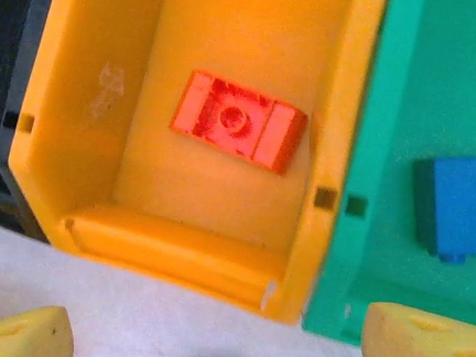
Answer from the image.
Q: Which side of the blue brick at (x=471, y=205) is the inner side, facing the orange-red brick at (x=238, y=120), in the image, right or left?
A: Left.
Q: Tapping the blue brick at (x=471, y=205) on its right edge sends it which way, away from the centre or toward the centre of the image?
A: Toward the centre.
